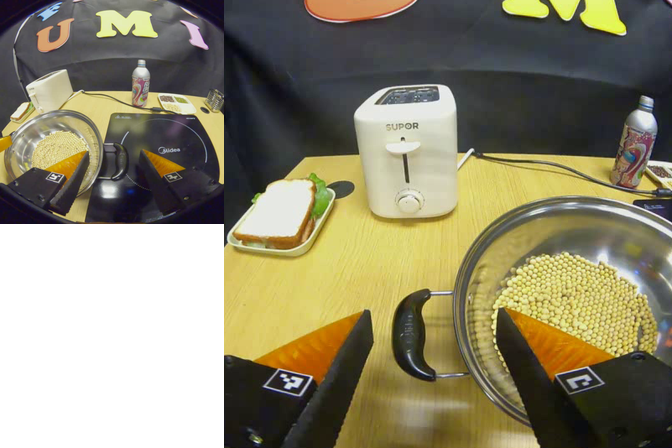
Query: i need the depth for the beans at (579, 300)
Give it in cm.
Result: 22.2 cm
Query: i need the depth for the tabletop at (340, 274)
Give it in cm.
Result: 26.1 cm
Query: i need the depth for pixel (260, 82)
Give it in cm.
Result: 39.2 cm
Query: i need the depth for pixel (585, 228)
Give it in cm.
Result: 25.1 cm
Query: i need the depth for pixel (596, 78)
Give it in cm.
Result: 47.8 cm
